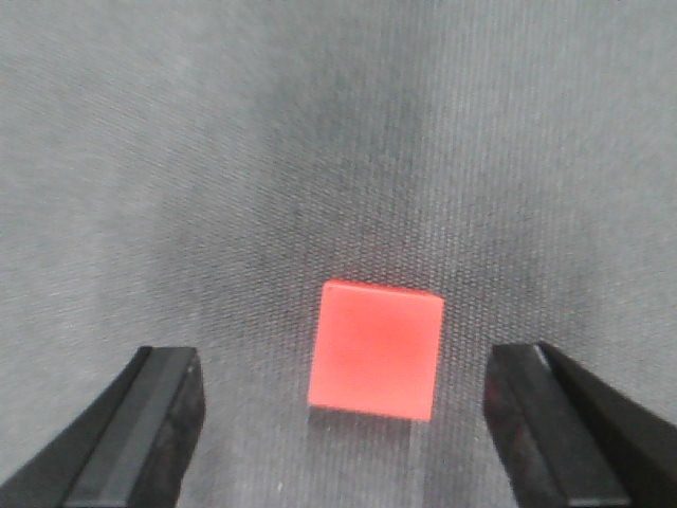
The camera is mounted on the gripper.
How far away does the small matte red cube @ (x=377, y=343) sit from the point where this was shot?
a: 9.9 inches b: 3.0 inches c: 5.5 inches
c
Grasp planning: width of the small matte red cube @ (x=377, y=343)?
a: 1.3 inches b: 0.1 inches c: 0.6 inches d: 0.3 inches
a
